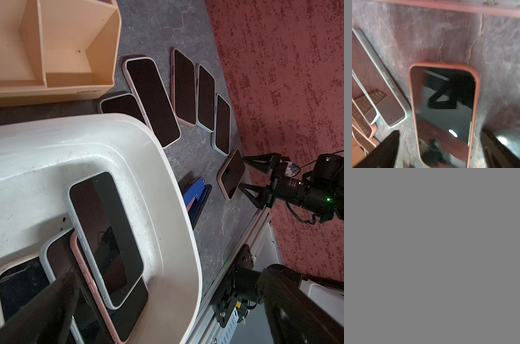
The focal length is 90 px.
**Question:** sideways + vertical offset from gripper axis to the pink-cased phone @ (444, 109)
Use centimeters. Roughly is fine. Use signs: + is right and down.
**Answer:** (1, -2)

**Question:** What depth would a depth sensor at the camera report for the pink-cased phone @ (444, 109) in centimeters? Roughly is fine.
**Answer:** 10

